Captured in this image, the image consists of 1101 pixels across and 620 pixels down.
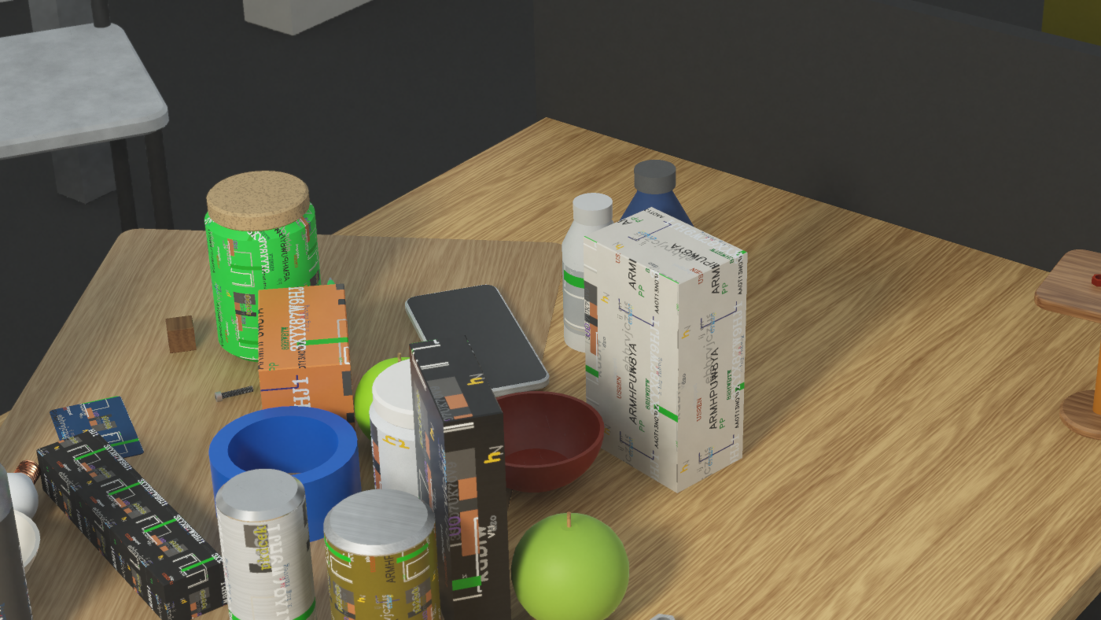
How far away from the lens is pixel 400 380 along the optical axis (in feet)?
4.67

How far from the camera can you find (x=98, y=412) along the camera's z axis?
1.61m

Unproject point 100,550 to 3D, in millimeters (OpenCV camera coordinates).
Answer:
(-304, 162, 1455)

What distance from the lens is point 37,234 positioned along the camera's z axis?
3.92m

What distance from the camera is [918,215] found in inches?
72.04

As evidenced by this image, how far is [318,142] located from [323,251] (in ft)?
8.01

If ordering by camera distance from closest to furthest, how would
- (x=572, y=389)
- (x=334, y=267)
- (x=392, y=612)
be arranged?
(x=392, y=612) → (x=572, y=389) → (x=334, y=267)

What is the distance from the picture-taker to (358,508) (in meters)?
1.28

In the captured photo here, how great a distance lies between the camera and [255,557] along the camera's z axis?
4.177 ft

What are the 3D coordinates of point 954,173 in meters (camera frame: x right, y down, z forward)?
(0.335, -0.113, 1.790)

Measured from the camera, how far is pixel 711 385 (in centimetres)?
148.6

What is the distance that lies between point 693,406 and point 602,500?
0.305 ft

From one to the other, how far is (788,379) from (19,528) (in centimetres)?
57.6

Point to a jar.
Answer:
(257,249)

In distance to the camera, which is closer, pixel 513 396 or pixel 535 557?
pixel 535 557

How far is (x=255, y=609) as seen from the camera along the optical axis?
129.3cm

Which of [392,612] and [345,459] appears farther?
[345,459]

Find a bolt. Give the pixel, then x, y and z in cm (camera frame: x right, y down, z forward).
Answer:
(232,393), at (-24.0, 6.2, 162.4)

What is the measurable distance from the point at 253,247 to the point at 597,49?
0.49m
